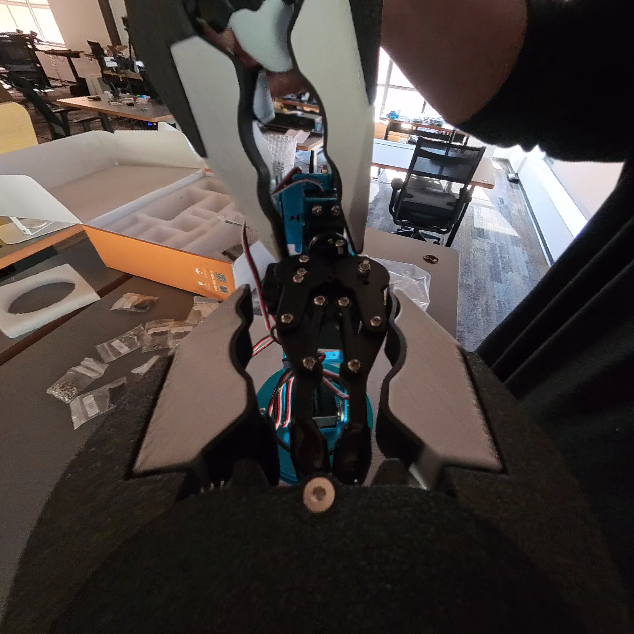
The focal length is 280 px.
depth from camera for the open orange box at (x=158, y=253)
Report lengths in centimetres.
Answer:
46.1cm.
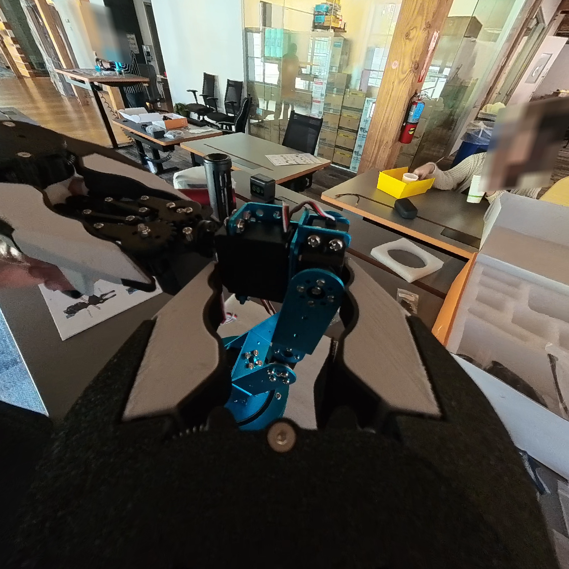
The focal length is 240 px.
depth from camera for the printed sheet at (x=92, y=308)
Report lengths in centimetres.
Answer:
41.5cm.
